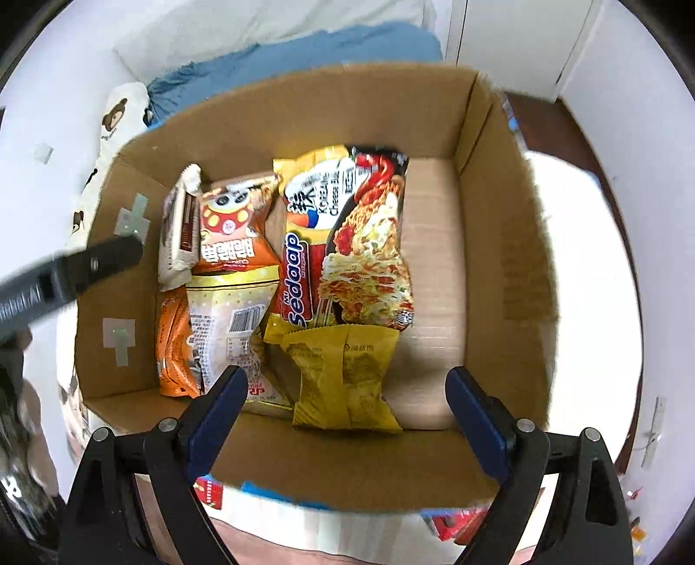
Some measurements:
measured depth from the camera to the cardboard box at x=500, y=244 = 16 cm
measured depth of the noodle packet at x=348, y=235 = 20 cm
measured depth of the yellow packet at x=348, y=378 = 19 cm
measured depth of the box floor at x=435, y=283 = 22 cm
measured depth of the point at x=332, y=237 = 20 cm
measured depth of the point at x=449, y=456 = 15 cm
